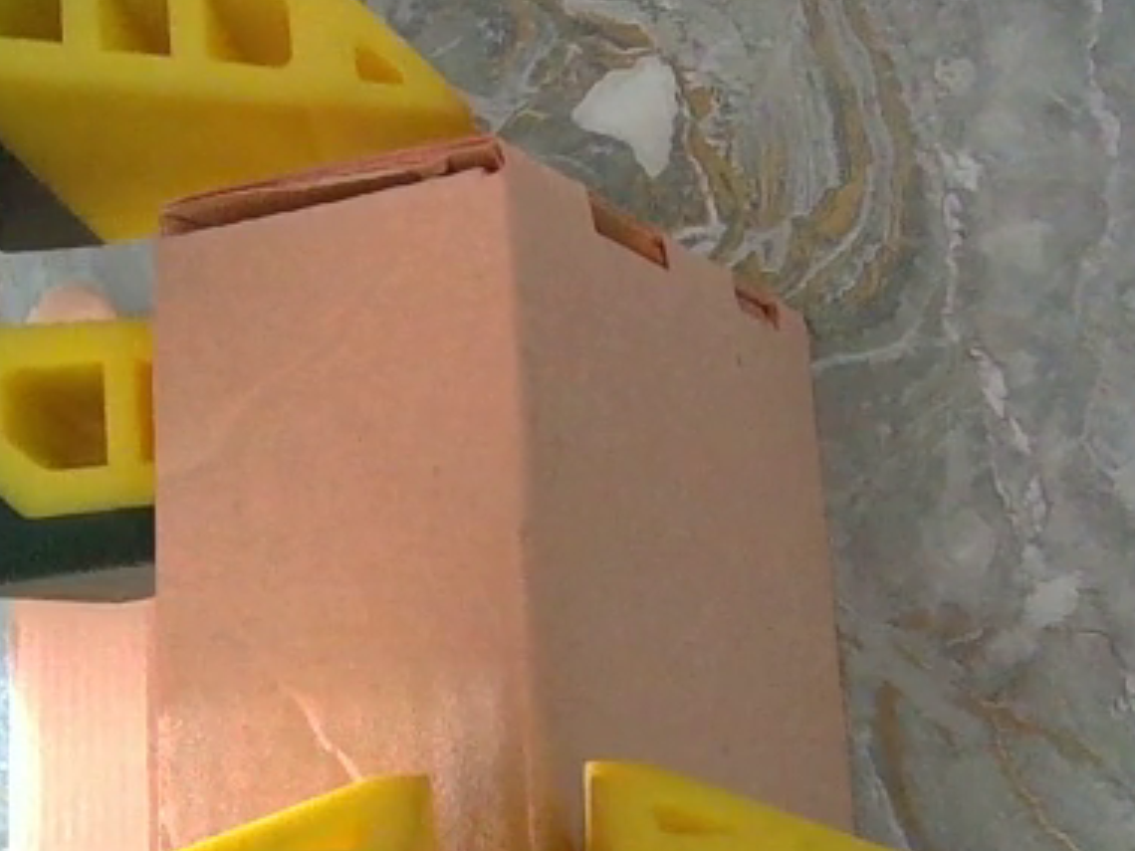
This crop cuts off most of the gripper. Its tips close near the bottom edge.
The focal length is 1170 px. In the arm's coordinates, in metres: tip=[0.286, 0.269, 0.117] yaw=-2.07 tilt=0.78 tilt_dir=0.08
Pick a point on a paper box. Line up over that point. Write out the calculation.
Paper box: at (494, 506)
Where the gripper would land: (510, 825)
Gap right in the picture ≈ 0.001 m
Gap up in the picture ≈ 0.026 m
Picture right, in the arm's axes = (cos(yaw), sin(yaw)) = (cos(-2.07), sin(-2.07)) = (-0.479, -0.878)
Picture up, in the arm's axes = (-sin(yaw), cos(yaw)) = (0.878, -0.479)
Move = gap right × picture right + gap up × picture up = 0.001 × (-0.479, -0.878) + 0.026 × (0.878, -0.479) = (0.022, -0.013) m
Target = tip + move = (0.286, 0.269) + (0.022, -0.013) = (0.308, 0.256) m
Distance to move = √(0.022² + (-0.013)²) = 0.026 m
Already lined up (within 0.02 m)? 0.026 ≥ 0.02, so no
